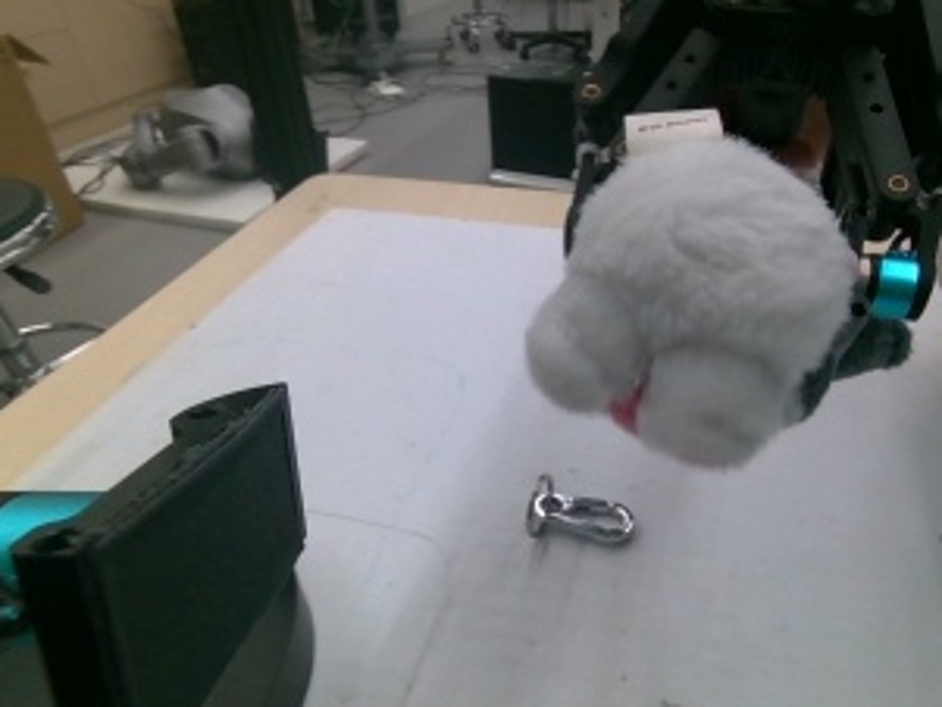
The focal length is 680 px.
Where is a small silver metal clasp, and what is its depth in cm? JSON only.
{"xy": [580, 517], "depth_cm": 32.6}
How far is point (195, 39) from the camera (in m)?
2.72
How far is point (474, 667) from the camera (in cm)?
26.8
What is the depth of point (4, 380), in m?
1.27
